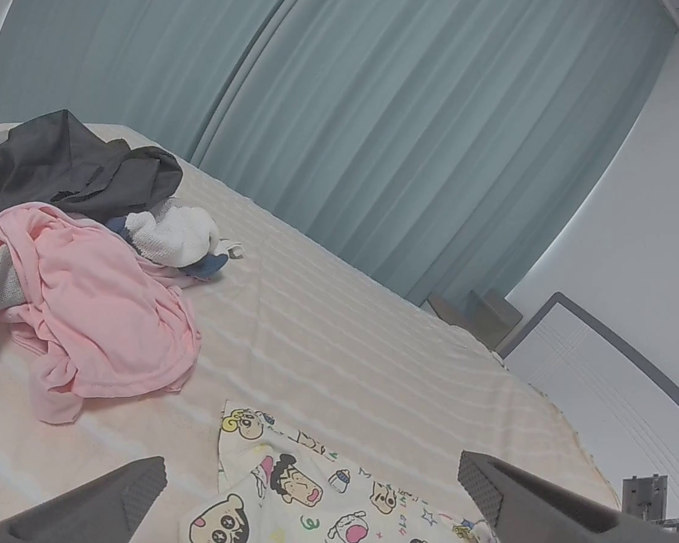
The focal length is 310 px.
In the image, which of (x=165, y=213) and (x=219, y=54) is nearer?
(x=165, y=213)

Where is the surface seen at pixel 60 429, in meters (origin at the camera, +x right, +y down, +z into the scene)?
(-0.230, 0.126, 0.177)

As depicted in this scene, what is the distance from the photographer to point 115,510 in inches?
2.14

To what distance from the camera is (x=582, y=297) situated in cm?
121.5

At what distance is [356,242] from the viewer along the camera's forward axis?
4.954ft

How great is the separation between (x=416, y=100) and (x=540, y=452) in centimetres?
137.1

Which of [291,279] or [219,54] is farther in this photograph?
[219,54]

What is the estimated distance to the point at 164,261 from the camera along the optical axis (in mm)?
367

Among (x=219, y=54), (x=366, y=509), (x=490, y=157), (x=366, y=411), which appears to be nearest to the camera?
(x=366, y=509)

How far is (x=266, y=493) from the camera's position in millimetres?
249

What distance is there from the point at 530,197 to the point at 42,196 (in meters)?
1.823

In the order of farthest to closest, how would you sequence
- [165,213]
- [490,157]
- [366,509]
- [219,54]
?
[490,157]
[219,54]
[165,213]
[366,509]

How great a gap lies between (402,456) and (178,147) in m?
1.486

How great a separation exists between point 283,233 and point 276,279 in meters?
0.376

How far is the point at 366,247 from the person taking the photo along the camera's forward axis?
152.3 cm

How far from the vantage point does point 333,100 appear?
128.2 cm

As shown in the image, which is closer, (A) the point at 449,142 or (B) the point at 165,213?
(B) the point at 165,213

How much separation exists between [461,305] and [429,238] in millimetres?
485

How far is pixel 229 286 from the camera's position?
0.540 metres

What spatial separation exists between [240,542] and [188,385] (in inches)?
7.25

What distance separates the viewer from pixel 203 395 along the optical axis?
310 mm

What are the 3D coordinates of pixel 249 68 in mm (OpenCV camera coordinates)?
(-370, -890, 1208)

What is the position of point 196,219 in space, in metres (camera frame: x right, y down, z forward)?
(-0.201, -0.077, 0.418)
